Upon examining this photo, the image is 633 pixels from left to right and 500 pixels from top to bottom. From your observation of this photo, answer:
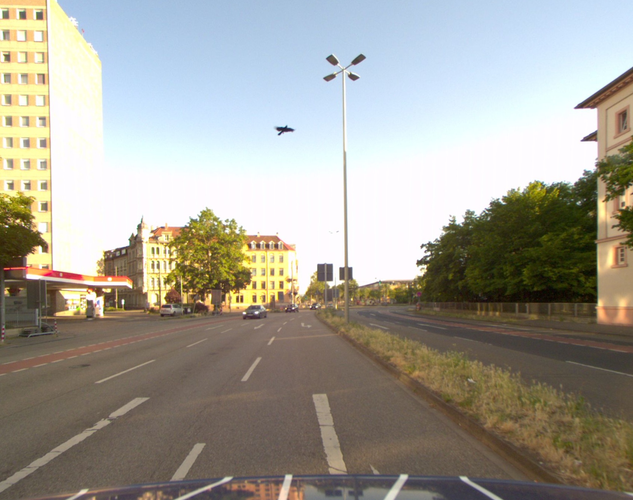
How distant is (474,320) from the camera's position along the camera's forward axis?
2822cm

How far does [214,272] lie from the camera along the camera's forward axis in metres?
53.6

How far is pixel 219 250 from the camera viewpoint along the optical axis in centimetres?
4960

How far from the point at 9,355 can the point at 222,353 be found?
8.73 meters

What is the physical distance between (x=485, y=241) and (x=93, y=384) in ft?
111

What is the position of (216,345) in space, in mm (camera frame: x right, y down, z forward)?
(-4105, 3858, 13064)

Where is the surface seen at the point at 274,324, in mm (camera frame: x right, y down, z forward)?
(-3195, 5584, 24773)

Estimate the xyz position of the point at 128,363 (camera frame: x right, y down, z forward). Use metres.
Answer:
(-5.63, 3.36, 9.34)

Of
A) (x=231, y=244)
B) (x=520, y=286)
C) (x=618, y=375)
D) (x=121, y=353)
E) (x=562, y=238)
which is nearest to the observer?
(x=618, y=375)

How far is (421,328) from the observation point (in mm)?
20062

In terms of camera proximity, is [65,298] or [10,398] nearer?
[10,398]

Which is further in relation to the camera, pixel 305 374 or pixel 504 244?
pixel 504 244

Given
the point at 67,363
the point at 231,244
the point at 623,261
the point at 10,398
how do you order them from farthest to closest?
the point at 231,244 → the point at 623,261 → the point at 67,363 → the point at 10,398

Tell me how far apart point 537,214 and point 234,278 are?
37215mm

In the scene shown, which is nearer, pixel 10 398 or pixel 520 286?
pixel 10 398

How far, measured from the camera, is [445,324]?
2352 centimetres

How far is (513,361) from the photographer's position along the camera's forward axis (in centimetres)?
904

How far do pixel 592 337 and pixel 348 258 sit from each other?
460 inches

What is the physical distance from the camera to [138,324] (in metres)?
26.8

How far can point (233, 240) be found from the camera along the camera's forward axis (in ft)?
175

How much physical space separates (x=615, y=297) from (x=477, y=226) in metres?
14.1

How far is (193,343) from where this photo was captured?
1398cm

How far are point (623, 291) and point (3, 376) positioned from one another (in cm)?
2675
